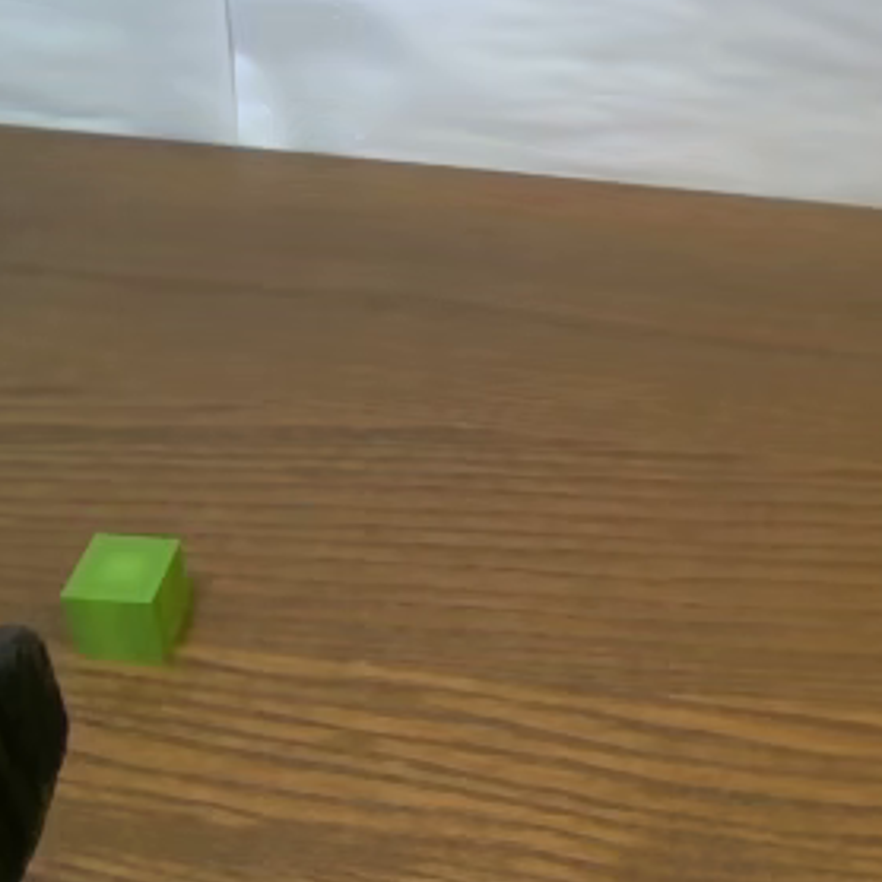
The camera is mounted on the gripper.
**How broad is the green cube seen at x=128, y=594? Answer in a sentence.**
The width of the green cube seen at x=128, y=594 is 3.4 cm.

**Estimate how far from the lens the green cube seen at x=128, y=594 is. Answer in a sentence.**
Seen from the camera, the green cube seen at x=128, y=594 lies at a depth of 29.6 cm.

